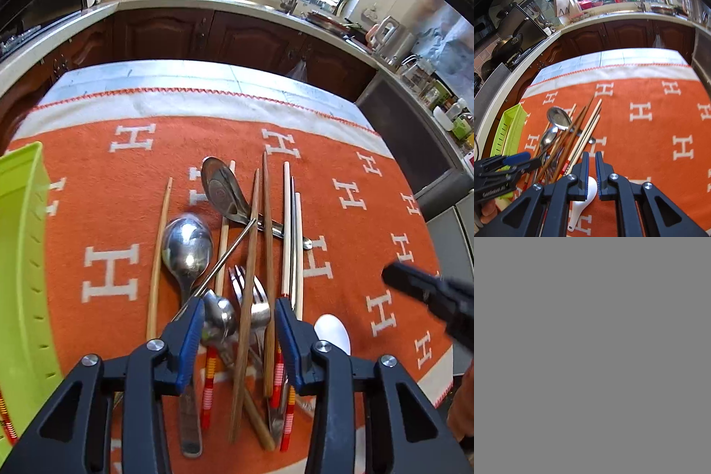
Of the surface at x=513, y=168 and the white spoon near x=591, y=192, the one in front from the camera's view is the surface at x=513, y=168.
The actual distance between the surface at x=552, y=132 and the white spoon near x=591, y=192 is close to 16.1 cm.
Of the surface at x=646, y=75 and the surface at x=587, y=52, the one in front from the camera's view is the surface at x=646, y=75.
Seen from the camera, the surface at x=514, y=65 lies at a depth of 48.8 cm.
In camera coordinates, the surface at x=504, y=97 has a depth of 36.2 cm.
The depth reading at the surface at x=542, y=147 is 22.9 cm.
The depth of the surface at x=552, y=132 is 24.9 cm.
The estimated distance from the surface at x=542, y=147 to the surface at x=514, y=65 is 58.6 cm.
